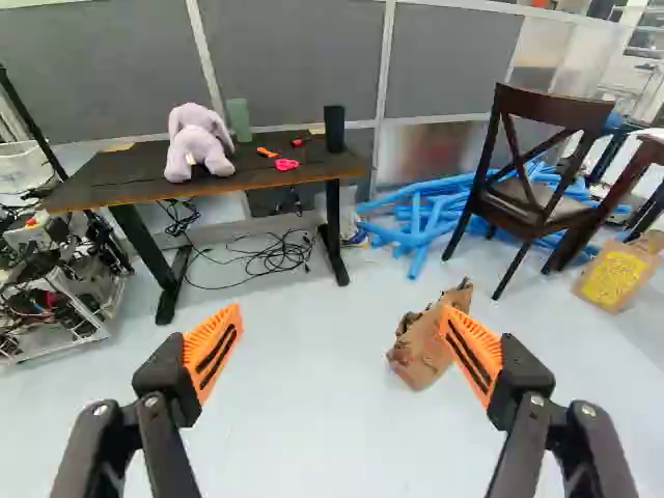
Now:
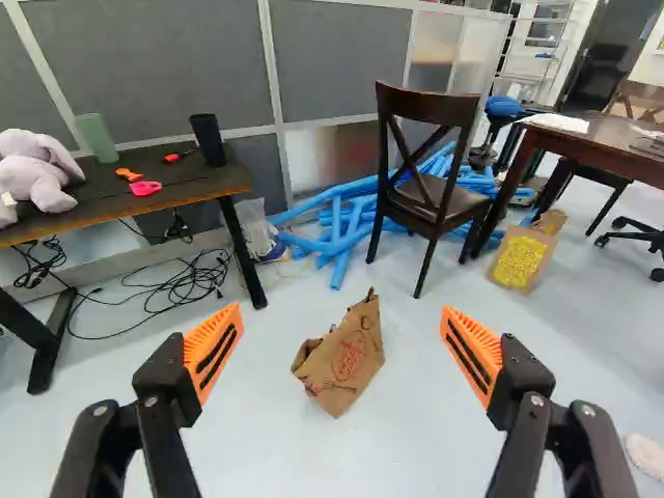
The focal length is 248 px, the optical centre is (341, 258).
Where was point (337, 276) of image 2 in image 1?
[415, 267]
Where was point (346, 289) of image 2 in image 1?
[420, 281]
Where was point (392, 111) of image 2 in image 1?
[510, 111]
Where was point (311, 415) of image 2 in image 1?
[392, 386]
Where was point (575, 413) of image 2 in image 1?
on the gripper
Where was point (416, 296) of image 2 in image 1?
[495, 297]
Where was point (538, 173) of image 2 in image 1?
[635, 192]
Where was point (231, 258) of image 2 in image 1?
[316, 239]
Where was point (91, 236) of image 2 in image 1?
[211, 203]
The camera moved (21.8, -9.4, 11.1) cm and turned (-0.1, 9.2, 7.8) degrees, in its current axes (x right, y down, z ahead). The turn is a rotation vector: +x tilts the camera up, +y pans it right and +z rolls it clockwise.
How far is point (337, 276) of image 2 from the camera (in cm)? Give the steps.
In image 1: (415, 267)
Lens distortion: small
Without the rotation = (415, 267) rotated by (0.1, -9.2, -7.8) degrees = (374, 259)
Disparity in x = 374 - 337 = 37 px
Pixels from centre = 374 - 341 = 33 px
Depth = (focal length * move right - pixels from centre * move ahead) / disparity = (248 * 21.8 - 33 * 11.1) / 37 = (5406.4 - 366.3) / 37 = 5040.1 / 37 = 136.2 cm
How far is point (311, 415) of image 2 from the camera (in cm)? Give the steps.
In image 1: (392, 386)
Lens distortion: small
Without the rotation = (392, 386) rotated by (0.1, -9.2, -7.8) degrees = (368, 377)
Disparity in x = 368 - 311 = 57 px
Pixels from centre = 368 - 341 = 27 px
Depth = (focal length * move right - pixels from centre * move ahead) / disparity = (248 * 21.8 - 27 * 11.1) / 57 = (5406.4 - 299.7) / 57 = 5106.7 / 57 = 89.6 cm
